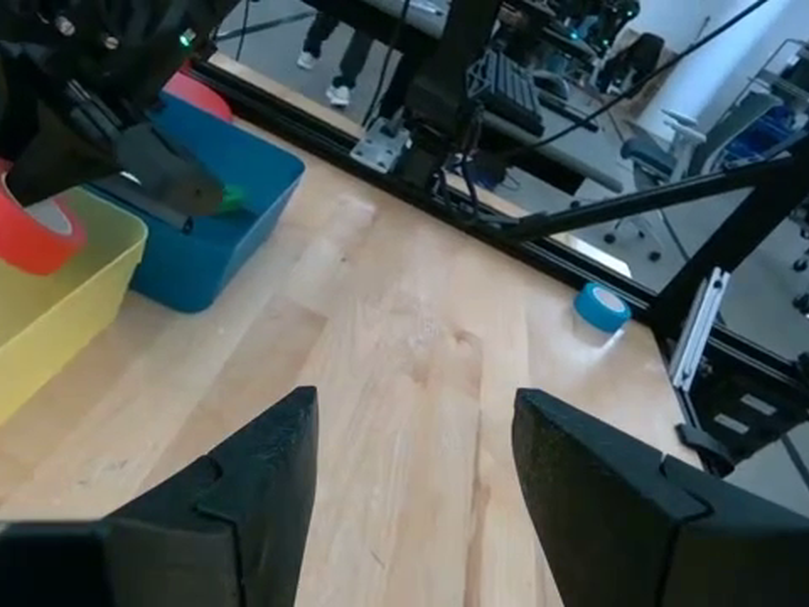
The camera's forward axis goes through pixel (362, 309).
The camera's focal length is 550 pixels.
<question>If the camera's axes are x right, y down, z forward, what are the coordinates of the orange tape roll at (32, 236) relative to the camera, in centimetres?</question>
<answer>(-16.4, -3.6, 27.1)</answer>
